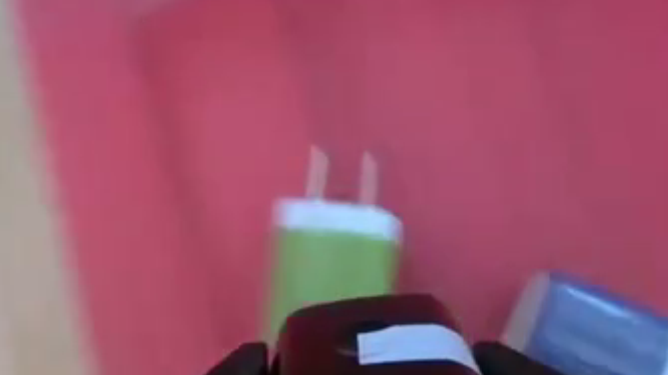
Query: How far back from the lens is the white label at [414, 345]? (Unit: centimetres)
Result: It's roughly 8.6cm from the lens.
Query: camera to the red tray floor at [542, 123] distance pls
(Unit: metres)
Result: 0.184m, roughly.
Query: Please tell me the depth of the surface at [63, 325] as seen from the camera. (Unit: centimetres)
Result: Its depth is about 17.1cm.
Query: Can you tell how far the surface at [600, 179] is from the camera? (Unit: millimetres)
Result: Around 179mm.
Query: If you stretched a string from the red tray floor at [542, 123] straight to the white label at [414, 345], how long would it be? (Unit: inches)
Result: I get 4.5in.
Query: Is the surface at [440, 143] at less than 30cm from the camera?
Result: Yes.
